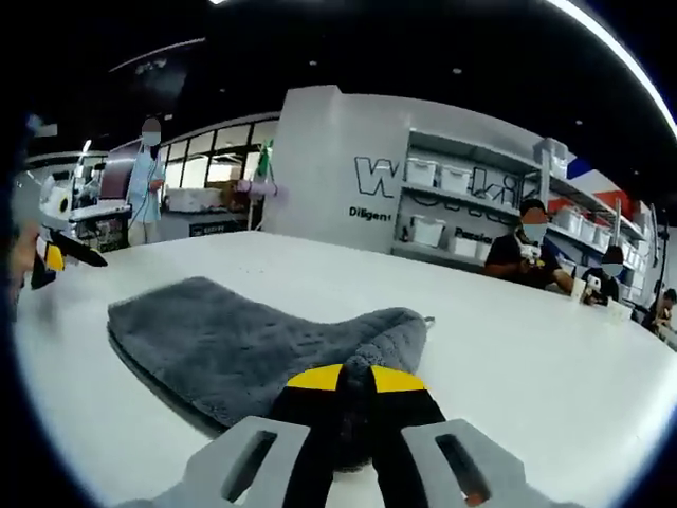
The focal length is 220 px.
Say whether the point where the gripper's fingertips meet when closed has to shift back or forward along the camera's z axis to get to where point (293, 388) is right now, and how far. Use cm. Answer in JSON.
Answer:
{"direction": "back", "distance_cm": 4.5}

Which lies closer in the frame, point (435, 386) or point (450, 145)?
point (435, 386)

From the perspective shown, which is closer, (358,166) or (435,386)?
(435,386)

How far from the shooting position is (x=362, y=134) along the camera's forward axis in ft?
7.990

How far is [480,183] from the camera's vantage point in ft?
7.380

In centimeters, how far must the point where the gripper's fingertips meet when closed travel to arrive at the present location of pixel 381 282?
44.5

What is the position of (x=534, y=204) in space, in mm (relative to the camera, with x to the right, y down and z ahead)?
(1258, -414, 1110)

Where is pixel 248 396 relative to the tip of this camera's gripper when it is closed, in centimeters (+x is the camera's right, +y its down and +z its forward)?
(-8.9, 4.4, 0.8)

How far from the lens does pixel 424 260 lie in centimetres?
250.1

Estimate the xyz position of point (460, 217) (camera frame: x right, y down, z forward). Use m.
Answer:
(1.296, -0.563, 2.384)

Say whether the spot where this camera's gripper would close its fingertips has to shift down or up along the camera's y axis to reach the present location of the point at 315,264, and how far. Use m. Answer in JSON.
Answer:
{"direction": "up", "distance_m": 0.059}

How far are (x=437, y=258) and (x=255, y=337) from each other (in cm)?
251.8

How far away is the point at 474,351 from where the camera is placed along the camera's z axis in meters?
0.276

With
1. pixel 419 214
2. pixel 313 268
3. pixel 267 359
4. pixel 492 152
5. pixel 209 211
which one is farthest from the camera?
pixel 419 214

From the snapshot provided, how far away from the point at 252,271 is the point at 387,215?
89.82 inches

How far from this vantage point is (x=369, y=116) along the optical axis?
2.364 metres

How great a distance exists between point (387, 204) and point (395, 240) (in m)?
0.739

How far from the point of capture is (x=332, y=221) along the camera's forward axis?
8.909 feet

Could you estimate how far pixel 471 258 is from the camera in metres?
1.877

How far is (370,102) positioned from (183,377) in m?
3.106

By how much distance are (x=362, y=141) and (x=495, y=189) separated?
1.751 meters

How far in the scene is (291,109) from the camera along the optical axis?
2386 millimetres

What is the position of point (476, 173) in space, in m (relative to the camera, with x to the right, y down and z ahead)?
(1.513, -1.109, 2.231)

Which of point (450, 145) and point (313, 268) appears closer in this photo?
point (313, 268)

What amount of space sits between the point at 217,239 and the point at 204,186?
13.318 feet

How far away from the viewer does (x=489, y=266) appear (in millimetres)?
1212

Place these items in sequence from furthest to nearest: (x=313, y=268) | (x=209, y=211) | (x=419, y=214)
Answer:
(x=419, y=214) > (x=209, y=211) > (x=313, y=268)
